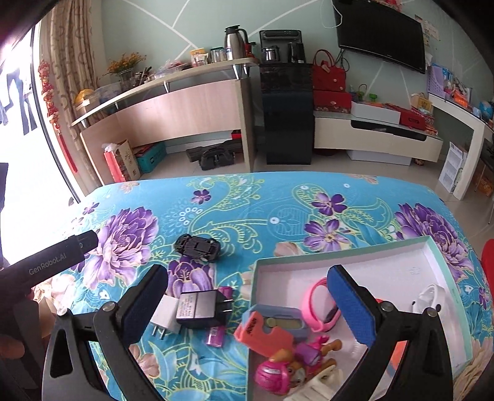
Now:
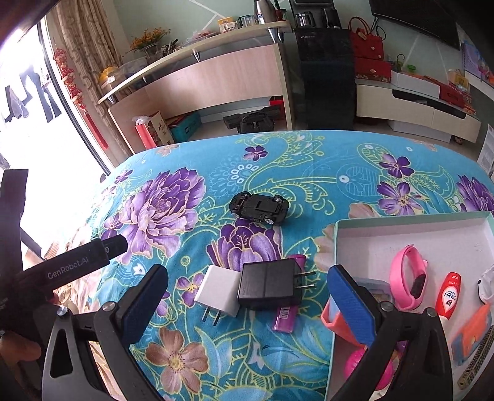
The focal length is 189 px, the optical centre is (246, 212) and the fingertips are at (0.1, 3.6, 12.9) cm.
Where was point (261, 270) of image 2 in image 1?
[193, 298]
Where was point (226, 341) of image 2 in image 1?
[172, 353]
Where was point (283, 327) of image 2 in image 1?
[214, 343]
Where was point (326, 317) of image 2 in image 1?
[238, 335]
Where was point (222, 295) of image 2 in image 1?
[166, 316]
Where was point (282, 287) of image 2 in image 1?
[207, 311]
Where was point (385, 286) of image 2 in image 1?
[295, 313]
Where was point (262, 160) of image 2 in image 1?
[206, 204]
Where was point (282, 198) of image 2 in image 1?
[215, 240]
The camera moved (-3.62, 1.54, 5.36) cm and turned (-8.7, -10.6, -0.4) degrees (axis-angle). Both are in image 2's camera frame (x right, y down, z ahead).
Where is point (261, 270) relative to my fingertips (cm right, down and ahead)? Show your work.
Match in image 1: (193, 298)
Lens distortion: too large to triangulate
Depth ≈ 16.1 cm
Right of the camera ≈ 1.4 cm
Down from the camera ≈ 5.2 cm
Offset = (right, down, depth) − fingertips = (1.4, 5.2, 16.1) − (0.1, 3.6, 12.9) = (1.3, 1.6, 3.2) cm
Between the fingers? no
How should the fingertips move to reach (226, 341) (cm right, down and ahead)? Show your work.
Match in image 1: (172, 353)
Lens distortion: too large to triangulate
Depth ≈ 14.9 cm
Right of the camera ≈ -1.8 cm
Down from the camera ≈ 12.4 cm
Offset = (right, down, depth) − fingertips = (-1.8, 12.4, 14.9) − (0.1, 3.6, 12.9) = (-1.9, 8.8, 2.0) cm
Between the fingers? no
